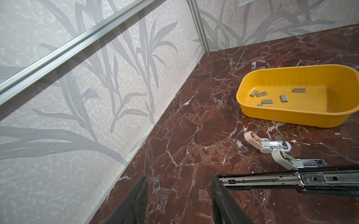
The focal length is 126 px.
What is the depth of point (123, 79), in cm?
50.2
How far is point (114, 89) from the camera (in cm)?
48.0
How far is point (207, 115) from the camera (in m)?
0.492
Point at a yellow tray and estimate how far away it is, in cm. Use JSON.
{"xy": [291, 116], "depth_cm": 31.3}
